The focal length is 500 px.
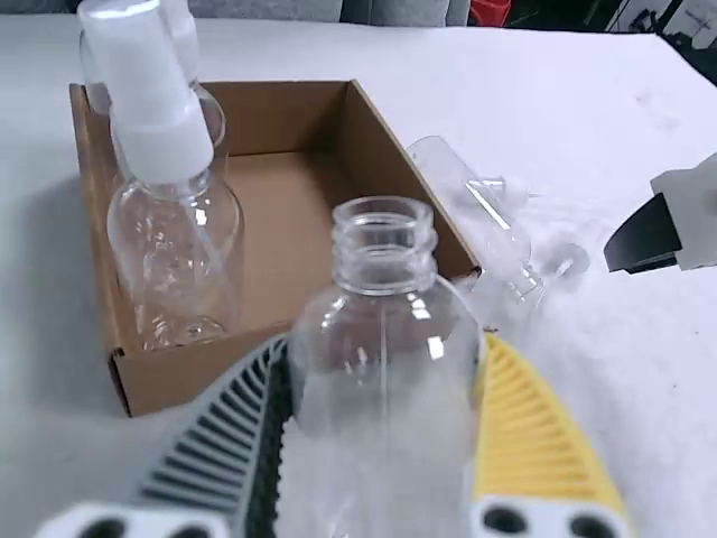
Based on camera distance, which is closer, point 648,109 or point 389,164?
point 389,164

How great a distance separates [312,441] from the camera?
115 mm

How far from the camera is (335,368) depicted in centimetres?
10.8

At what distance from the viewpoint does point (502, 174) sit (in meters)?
0.431

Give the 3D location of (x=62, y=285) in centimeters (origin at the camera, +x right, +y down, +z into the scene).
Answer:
(-16.4, 0.8, 28.0)

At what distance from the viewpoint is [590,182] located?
0.445 metres

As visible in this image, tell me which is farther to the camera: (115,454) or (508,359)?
(115,454)

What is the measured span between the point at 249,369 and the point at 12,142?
13.65 inches

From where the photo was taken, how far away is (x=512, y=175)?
17.14 inches

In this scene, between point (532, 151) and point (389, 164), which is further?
point (532, 151)

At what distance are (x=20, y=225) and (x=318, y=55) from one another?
32.6 centimetres

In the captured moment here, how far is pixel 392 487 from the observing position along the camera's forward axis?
111 mm

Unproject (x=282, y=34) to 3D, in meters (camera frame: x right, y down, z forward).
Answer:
(-0.080, -0.246, 0.527)

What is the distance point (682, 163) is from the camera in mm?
504

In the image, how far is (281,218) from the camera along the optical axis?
340 millimetres

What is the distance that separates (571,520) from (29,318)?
0.906 ft

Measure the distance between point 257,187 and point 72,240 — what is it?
11.9cm

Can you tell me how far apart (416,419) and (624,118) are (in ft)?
1.811

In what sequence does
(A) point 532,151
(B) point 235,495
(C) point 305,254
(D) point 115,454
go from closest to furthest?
(B) point 235,495
(D) point 115,454
(C) point 305,254
(A) point 532,151

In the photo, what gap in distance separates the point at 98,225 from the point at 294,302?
0.111m

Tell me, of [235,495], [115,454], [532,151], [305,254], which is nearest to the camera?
[235,495]

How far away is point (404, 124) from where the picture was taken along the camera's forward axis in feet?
1.486

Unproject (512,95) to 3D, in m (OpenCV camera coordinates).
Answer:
(0.161, -0.185, 0.534)
